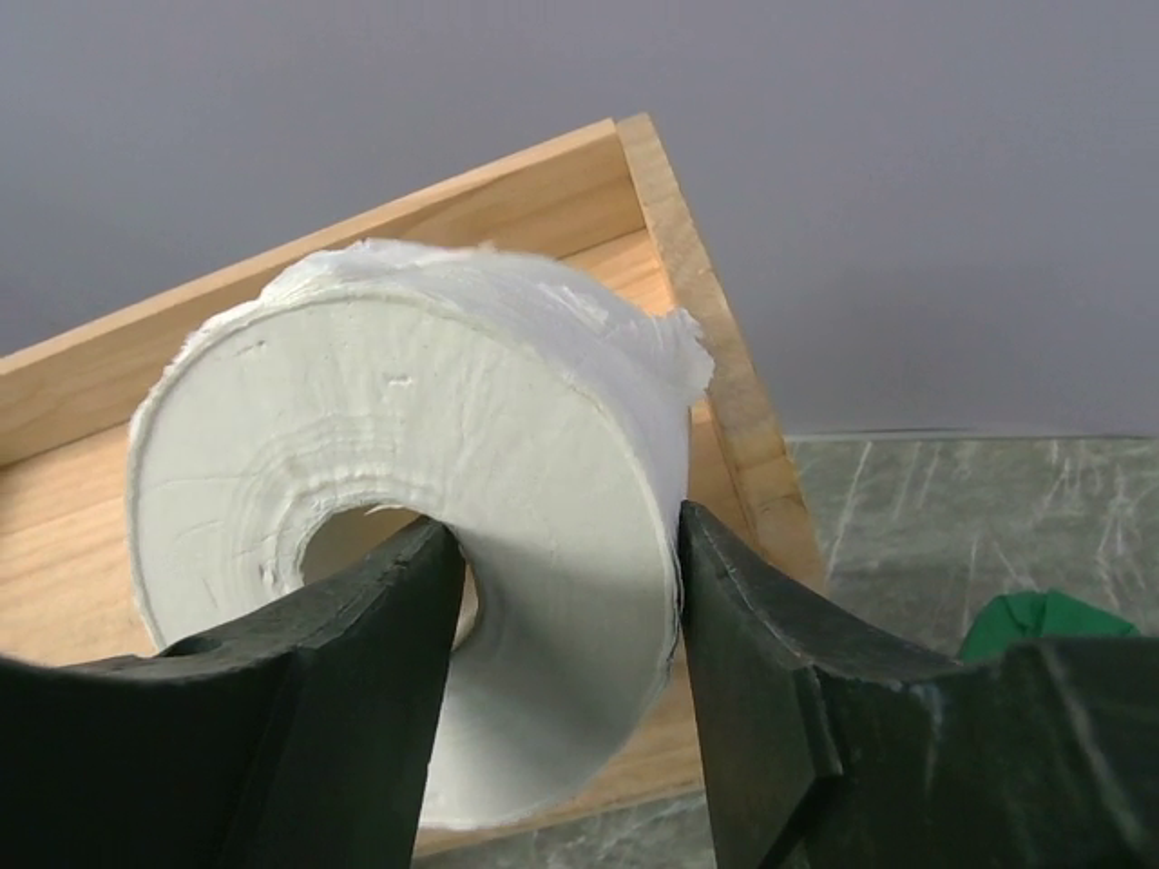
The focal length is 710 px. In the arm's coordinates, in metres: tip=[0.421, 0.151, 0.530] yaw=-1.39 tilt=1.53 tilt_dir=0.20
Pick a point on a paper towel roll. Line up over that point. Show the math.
Paper towel roll: pixel (480, 390)
Spot straight below the gripper: (568, 519)
Offset right in the picture ≈ -0.001 m
Offset up in the picture ≈ 0.001 m
Picture right, in the arm's axes = (cos(yaw), sin(yaw)) = (cos(-1.39), sin(-1.39)) = (0.180, -0.984)
Picture up, in the arm's axes = (-sin(yaw), cos(yaw)) = (0.984, 0.180)
Move = offset right * picture right + offset up * picture up = -0.001 * (0.180, -0.984) + 0.001 * (0.984, 0.180) = (0.001, 0.001) m
Goal = tip + move = (0.421, 0.151) + (0.001, 0.001) = (0.422, 0.152) m
Length of the move = sqrt(0.001^2 + 0.001^2) = 0.001 m
Lined up already (within 0.02 m)? 0.001 < 0.02, so yes
